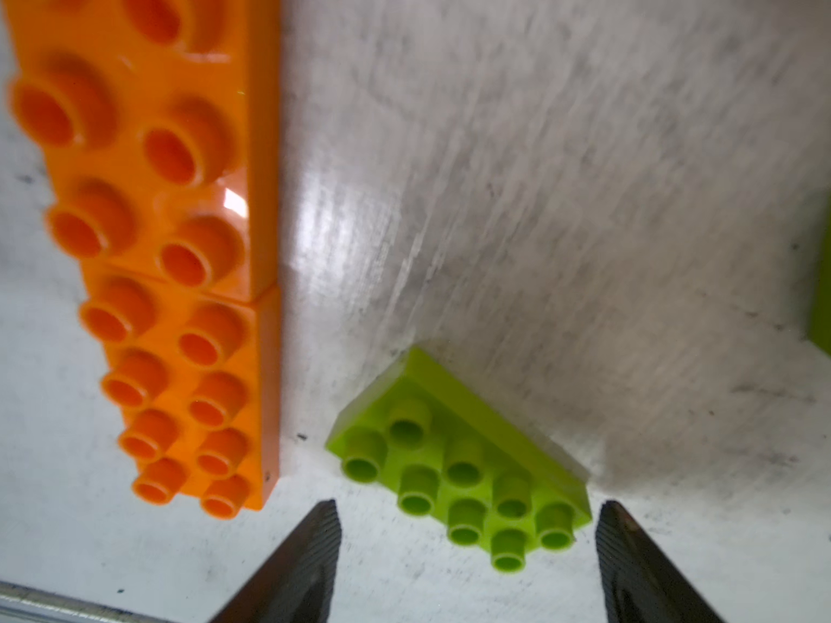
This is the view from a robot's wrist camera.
What planar nudge makes the fingers point straight at the small green square brick near 417,437? A rough figure will do. Tell me briefly.
=> I'd say 1 cm left and 3 cm up.
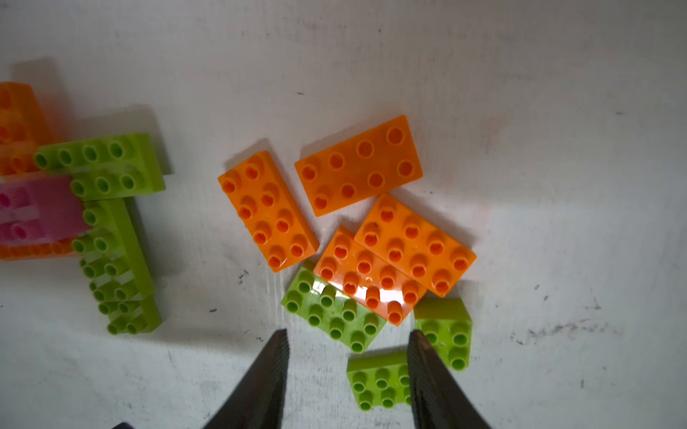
What planar nudge makes the fingers point straight at the orange block near 366,166? A rough figure will do. Tell me briefly.
=> I'd say 1 cm right and 5 cm up.
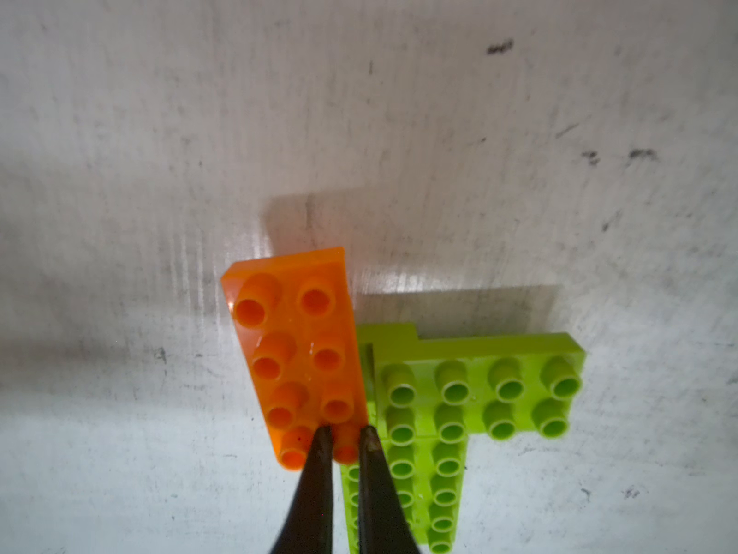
What planar nudge makes the fingers point straight at the orange brick near 288,301? A rough figure will do. Tell me briefly.
=> I'd say 1 cm left and 4 cm up.
